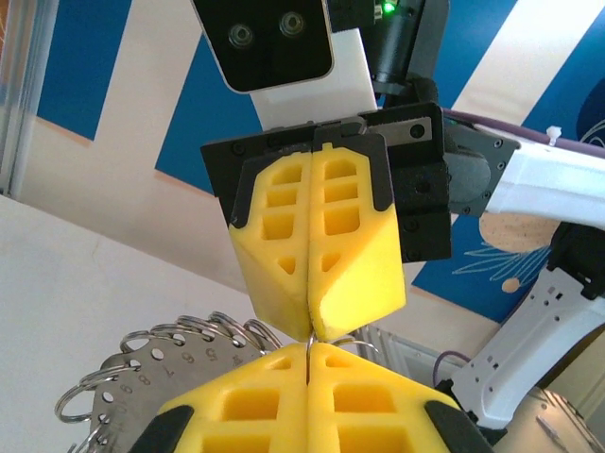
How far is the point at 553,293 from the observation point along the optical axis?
1.309 feet

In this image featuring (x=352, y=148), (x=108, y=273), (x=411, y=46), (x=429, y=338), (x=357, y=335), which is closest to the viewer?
(x=352, y=148)

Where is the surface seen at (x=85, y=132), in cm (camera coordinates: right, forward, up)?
(-37.6, 63.6, 16.1)

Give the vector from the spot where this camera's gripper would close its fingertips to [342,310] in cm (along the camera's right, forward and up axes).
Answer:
(0.9, 0.2, 1.3)

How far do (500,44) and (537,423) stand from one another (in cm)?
73.5

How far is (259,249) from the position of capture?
105 mm

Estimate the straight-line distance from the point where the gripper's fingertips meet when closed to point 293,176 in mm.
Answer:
65

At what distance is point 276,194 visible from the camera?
12.2 centimetres

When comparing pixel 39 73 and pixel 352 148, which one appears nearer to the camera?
pixel 352 148

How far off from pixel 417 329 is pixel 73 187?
740 mm

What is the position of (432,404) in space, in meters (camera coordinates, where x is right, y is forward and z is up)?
(0.022, 0.063, -0.031)

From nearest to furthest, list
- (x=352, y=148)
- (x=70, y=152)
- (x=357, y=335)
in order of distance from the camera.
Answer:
(x=352, y=148), (x=70, y=152), (x=357, y=335)

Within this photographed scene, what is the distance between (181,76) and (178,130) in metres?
0.088

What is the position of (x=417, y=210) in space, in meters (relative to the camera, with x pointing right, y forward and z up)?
(0.049, 0.161, 0.006)

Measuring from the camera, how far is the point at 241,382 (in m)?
0.072

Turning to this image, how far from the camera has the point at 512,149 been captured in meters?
0.245

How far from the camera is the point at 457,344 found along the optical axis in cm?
81.8

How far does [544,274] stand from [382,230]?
40.0 centimetres

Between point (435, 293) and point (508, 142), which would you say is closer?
point (508, 142)

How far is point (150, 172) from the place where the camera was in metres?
0.664

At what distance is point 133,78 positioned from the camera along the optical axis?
60.4cm

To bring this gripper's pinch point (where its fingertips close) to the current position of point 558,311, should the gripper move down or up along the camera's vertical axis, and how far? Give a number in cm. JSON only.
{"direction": "down", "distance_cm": 5.7}

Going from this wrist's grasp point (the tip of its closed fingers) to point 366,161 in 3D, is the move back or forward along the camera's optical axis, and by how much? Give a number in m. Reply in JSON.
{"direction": "forward", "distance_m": 0.029}

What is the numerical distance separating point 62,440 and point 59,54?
559mm

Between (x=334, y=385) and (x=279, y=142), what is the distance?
10.6 centimetres

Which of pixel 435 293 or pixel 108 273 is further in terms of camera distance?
pixel 435 293

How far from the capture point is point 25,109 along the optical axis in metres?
0.608
